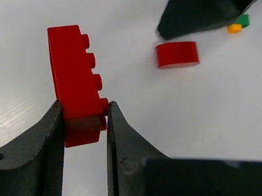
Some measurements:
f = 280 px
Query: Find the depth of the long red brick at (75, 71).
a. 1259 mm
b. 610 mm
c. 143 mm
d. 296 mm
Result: c
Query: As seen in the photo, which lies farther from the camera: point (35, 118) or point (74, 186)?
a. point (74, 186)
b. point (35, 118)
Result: b
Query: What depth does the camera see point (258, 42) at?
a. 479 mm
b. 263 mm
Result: a
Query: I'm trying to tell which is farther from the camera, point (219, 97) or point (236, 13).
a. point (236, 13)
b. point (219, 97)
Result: b
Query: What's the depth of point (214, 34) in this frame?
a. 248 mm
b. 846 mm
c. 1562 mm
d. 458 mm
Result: d
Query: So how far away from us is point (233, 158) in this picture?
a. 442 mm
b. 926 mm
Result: a
